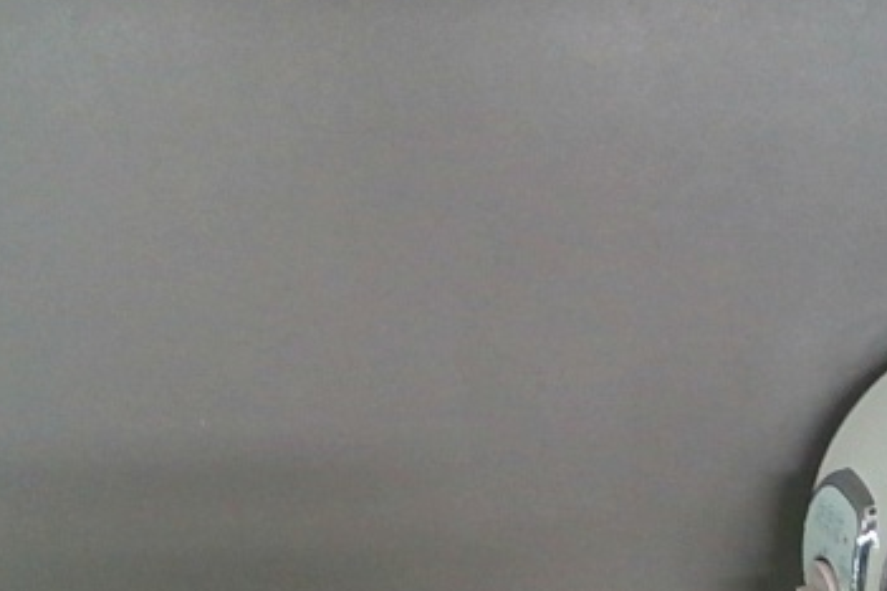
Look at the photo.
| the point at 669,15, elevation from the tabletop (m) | 0.000 |
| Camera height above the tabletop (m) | 0.563 |
